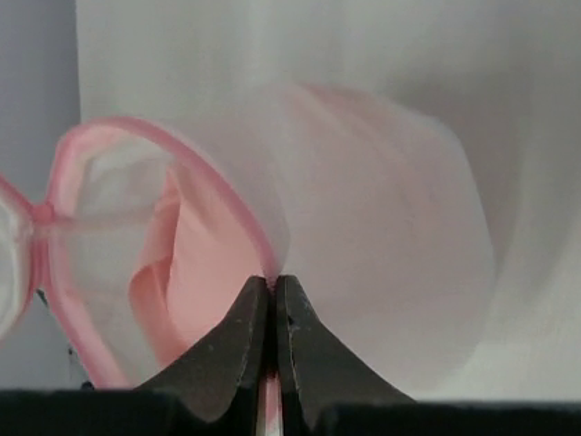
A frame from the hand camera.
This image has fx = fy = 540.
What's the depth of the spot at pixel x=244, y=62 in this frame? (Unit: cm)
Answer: Measured from the camera, the spot at pixel x=244, y=62 is 40 centimeters away.
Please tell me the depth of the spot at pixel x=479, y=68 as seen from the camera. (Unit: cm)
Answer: From the lens, the spot at pixel x=479, y=68 is about 26 centimeters away.
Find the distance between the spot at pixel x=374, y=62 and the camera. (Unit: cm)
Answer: Relative to the camera, the spot at pixel x=374, y=62 sits at a depth of 31 centimeters.
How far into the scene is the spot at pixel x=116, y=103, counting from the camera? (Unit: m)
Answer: The camera is separated from the spot at pixel x=116, y=103 by 0.57 meters.
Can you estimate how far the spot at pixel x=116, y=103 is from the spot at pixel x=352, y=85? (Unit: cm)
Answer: As the crow flies, the spot at pixel x=352, y=85 to the spot at pixel x=116, y=103 is 33 centimeters.
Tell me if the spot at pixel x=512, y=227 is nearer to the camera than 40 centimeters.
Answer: Yes
